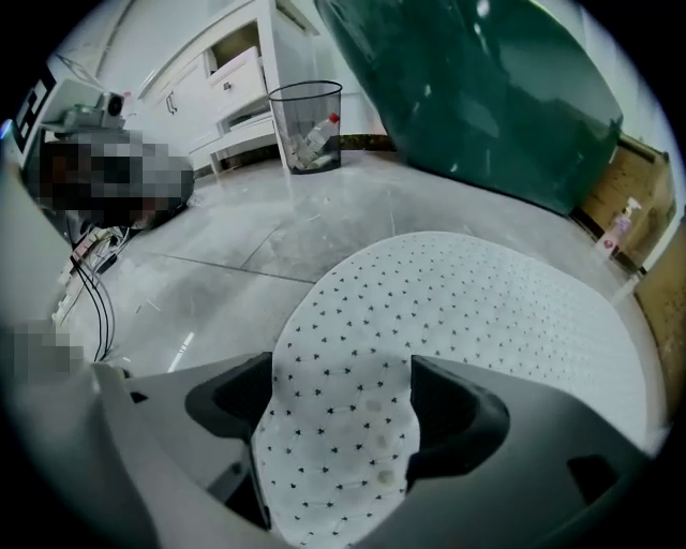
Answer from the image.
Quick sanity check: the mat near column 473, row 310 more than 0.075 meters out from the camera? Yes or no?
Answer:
yes
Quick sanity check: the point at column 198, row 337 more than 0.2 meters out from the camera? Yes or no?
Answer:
no
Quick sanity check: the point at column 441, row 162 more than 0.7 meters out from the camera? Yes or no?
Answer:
no
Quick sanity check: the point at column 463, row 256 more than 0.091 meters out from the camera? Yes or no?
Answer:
yes
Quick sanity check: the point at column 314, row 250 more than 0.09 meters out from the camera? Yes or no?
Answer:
yes
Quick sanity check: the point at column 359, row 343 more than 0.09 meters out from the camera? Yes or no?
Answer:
yes
